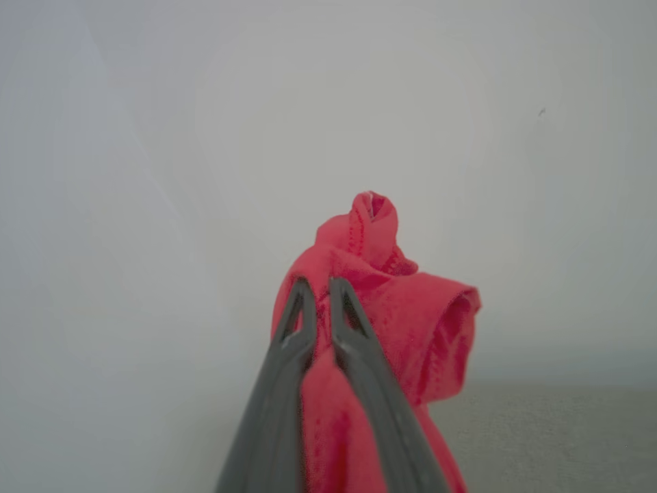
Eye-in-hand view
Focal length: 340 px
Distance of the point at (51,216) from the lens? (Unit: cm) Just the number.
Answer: 43.7
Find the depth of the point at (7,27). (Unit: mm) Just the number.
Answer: 412
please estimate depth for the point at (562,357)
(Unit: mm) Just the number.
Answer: 541
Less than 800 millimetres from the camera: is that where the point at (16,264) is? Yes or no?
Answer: Yes.
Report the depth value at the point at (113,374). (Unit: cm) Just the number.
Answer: 50.1
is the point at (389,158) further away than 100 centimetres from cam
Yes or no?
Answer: No.
